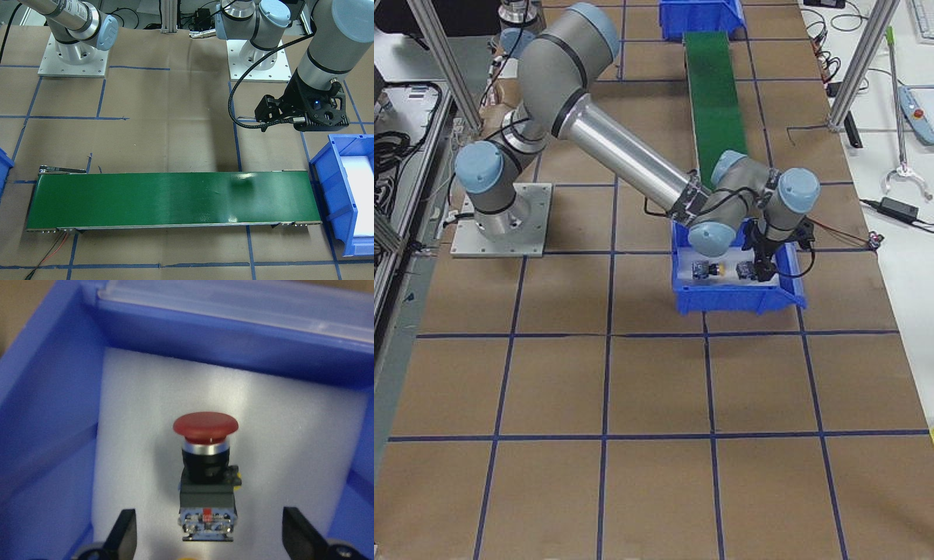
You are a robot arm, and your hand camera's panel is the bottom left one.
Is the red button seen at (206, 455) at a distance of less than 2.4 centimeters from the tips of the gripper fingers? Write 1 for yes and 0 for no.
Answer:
0
